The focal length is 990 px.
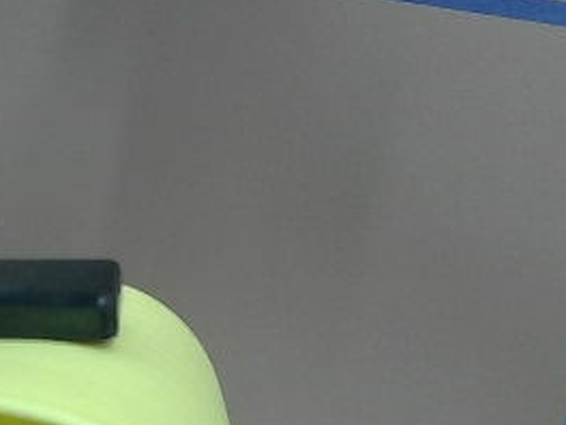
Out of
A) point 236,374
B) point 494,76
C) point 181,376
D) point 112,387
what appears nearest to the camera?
point 112,387

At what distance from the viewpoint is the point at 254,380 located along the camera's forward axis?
1.462 feet

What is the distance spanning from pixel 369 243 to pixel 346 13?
0.098 meters

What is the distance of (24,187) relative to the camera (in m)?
0.456

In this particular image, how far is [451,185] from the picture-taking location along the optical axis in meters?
0.425

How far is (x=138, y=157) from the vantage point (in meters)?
0.446

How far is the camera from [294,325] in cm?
44.0

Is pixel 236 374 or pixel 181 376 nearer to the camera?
pixel 181 376

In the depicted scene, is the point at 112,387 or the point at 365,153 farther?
the point at 365,153

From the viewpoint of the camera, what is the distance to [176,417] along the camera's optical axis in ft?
0.555

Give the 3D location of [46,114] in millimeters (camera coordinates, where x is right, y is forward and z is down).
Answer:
(-110, 452, -45)

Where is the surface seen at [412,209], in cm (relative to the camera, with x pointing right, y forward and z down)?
(5.3, 42.8, -0.2)

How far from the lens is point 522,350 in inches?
16.78

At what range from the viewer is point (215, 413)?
0.192 metres

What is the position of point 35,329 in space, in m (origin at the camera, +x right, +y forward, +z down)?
(-0.044, 0.178, 0.021)

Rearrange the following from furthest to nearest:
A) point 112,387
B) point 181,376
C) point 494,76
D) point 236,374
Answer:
1. point 236,374
2. point 494,76
3. point 181,376
4. point 112,387

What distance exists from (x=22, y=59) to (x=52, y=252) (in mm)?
92

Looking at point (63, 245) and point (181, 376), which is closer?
point (181, 376)

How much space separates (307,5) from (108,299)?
273 millimetres

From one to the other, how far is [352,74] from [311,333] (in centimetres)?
11.2

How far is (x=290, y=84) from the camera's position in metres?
0.432

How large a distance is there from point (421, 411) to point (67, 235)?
0.171 meters

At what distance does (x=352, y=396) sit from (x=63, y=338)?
27.4 centimetres
